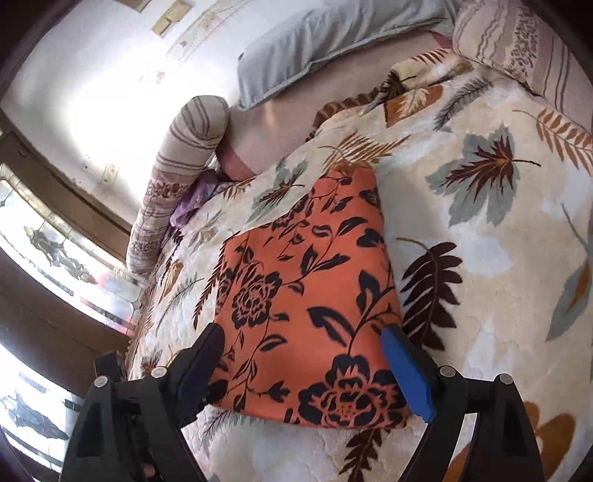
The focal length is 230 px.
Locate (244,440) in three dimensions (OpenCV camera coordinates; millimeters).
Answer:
(-63, 200, 190)

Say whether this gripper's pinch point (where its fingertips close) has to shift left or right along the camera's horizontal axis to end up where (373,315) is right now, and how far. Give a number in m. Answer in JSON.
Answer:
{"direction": "right", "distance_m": 0.050}

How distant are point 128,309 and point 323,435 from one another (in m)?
1.235

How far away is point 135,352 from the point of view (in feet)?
1.807

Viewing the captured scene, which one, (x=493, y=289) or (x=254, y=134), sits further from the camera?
(x=254, y=134)

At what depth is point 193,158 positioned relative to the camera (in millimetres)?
490

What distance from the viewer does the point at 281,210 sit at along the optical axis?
15.32 inches

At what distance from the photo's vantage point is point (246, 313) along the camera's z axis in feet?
0.795

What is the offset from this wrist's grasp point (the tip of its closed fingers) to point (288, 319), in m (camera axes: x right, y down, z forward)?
(-0.012, 0.015, 0.069)

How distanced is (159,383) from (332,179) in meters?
0.264

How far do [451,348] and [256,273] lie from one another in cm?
22.3

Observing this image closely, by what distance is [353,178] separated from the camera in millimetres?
244

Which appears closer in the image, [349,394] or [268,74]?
[349,394]

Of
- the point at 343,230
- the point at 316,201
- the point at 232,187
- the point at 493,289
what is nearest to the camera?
the point at 493,289

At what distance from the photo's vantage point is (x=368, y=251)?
0.586 feet

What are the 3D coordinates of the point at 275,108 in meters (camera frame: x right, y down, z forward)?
(-0.062, -0.374, 0.468)

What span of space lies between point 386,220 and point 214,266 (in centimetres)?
36.0

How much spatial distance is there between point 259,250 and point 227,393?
7.04 inches

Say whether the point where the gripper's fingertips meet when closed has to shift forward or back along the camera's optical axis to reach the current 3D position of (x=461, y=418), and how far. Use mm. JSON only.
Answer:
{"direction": "back", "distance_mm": 86}

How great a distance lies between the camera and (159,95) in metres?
0.597

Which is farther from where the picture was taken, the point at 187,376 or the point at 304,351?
the point at 304,351

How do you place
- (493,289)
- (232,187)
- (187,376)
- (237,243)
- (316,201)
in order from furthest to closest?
(232,187) > (237,243) > (316,201) > (493,289) > (187,376)

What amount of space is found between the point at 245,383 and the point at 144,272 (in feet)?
3.020

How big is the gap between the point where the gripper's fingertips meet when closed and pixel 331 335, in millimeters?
44

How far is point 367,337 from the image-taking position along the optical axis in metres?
0.146

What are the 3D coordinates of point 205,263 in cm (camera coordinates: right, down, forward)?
(-21.9, 0.6, 49.2)

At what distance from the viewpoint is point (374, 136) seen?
0.344 m
